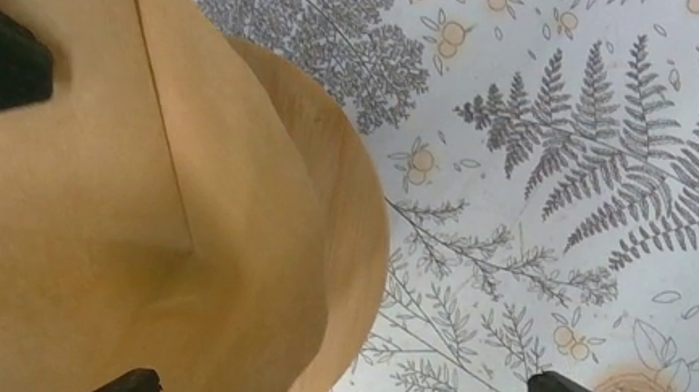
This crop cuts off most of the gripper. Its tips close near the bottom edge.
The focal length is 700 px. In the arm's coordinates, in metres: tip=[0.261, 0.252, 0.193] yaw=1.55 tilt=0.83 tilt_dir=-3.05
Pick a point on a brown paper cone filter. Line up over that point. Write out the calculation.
Brown paper cone filter: pixel (99, 233)
Going straight down, the gripper lands at: (366, 351)
Error right in the picture ~ -0.059 m
Error up in the picture ~ 0.033 m
Picture right, in the arm's axes = (cos(yaw), sin(yaw)) = (cos(1.55), sin(1.55)) = (0.021, 1.000)
Picture up, in the arm's axes = (-sin(yaw), cos(yaw)) = (-1.000, 0.021)
Move = error right * picture right + error up * picture up = -0.059 * (0.021, 1.000) + 0.033 * (-1.000, 0.021) = (-0.034, -0.058) m
Target = tip + move = (0.261, 0.252) + (-0.034, -0.058) = (0.227, 0.194) m
Distance to move = sqrt((-0.034)**2 + (-0.058)**2) = 0.067 m
Lined up before the move (within 0.02 m)? 0.067 >= 0.02, so no
